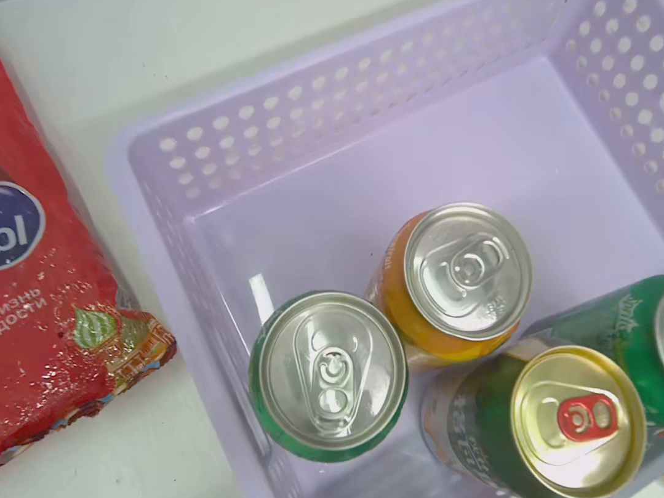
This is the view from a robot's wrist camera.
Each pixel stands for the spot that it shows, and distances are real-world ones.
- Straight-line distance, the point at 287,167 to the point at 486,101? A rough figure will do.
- Measured in 3D, the distance from the point at 287,167 to the point at 486,101 is 168mm.
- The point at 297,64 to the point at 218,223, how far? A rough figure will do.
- Between the point at 297,64 and the point at 218,223, the distance is 110mm.
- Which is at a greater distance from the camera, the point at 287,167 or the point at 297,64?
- Seen from the camera, of the point at 287,167 and the point at 297,64 the further one is the point at 287,167.
